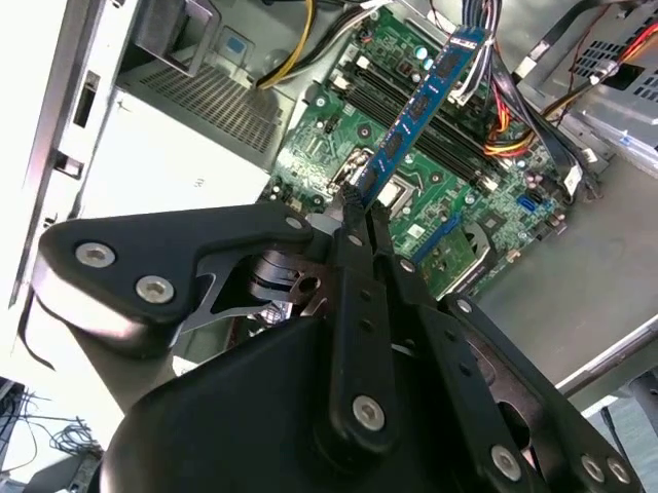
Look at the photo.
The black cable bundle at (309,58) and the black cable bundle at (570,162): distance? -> 196 mm
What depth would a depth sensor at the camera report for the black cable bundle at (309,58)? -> 300 mm
